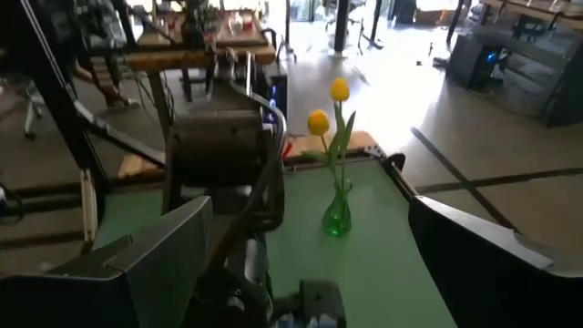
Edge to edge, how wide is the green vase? Just about 5.3 centimetres.
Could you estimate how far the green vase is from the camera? It's 63.9 centimetres away.
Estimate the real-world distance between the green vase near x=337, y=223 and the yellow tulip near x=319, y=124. Around 28.3 centimetres, point to point.
